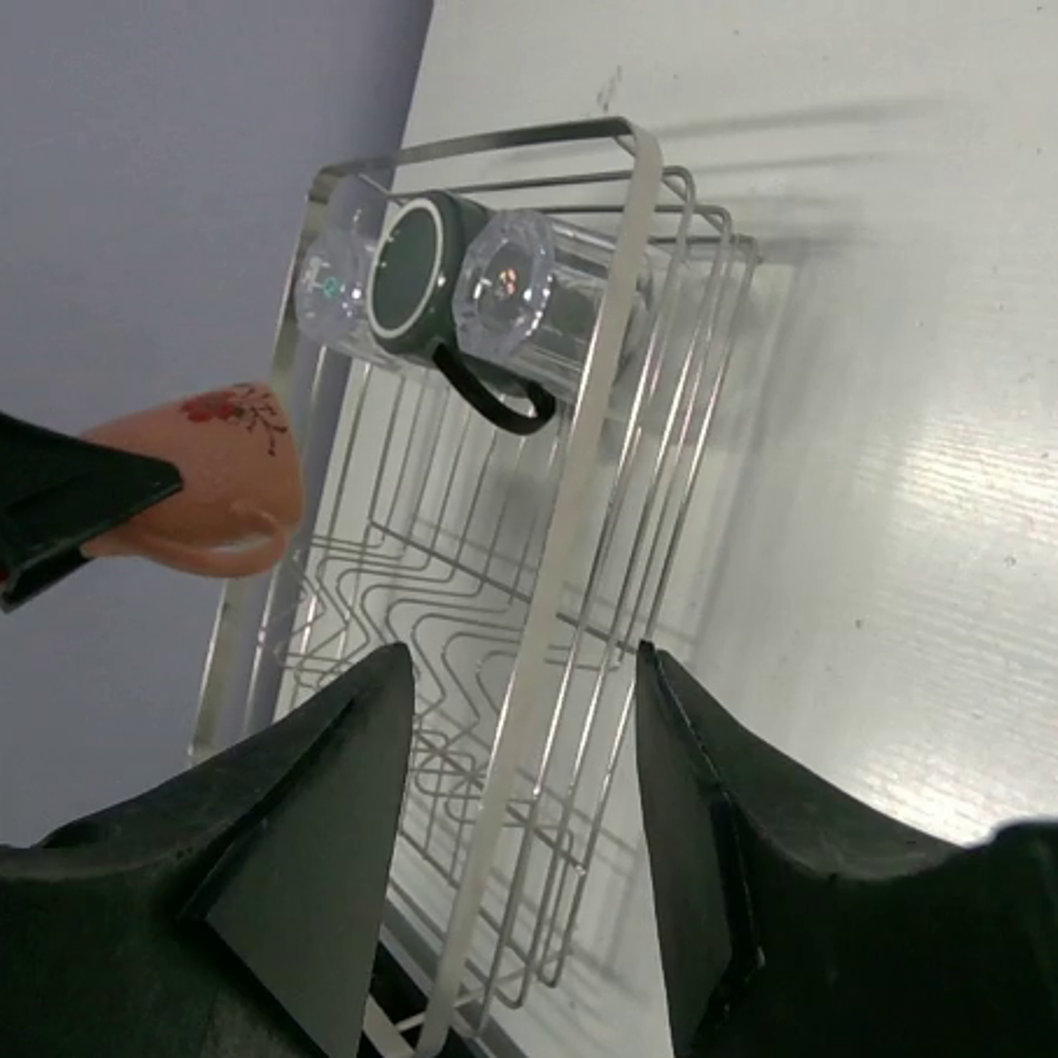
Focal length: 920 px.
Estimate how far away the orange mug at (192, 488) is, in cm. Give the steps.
Physical span ≈ 8.5 cm
Endpoints: (191, 398), (194, 571)
Span in pixels = √((194 - 191)² + (571 - 398)²) = 173 px
Distance = focal length · physical span / span in pixels = 920 · 8.5 / 173 = 45.2 cm
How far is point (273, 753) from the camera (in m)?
0.097
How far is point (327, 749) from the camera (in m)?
0.098
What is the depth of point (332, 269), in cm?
51.5
